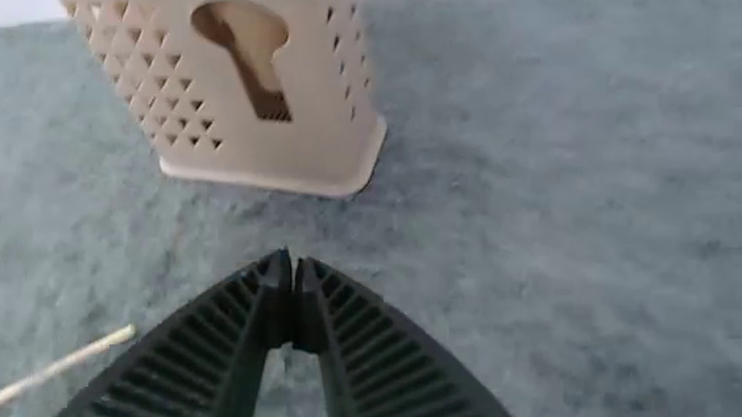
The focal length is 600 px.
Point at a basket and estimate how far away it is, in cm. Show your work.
Location: (227, 62)
Opposite edges: (103, 67), (361, 18)
Size in pixels = √((361 - 103)² + (67 - 18)²) = 263 px
Real size ≈ 14.0 cm
Depth = focal length × real size / size in pixels = 600 × 14.0 / 263 = 31.9 cm
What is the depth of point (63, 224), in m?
0.352
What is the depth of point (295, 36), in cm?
26.5
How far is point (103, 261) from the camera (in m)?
0.327
